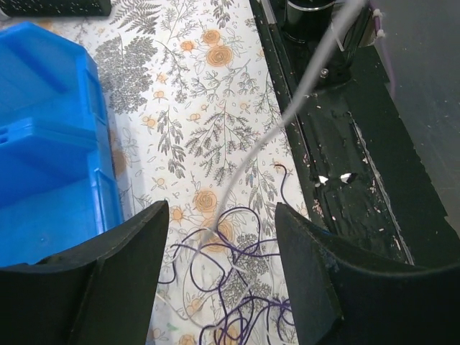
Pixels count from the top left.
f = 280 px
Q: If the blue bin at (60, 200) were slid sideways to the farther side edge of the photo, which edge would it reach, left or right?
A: Right.
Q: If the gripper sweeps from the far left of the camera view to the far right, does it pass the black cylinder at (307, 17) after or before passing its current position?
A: After.
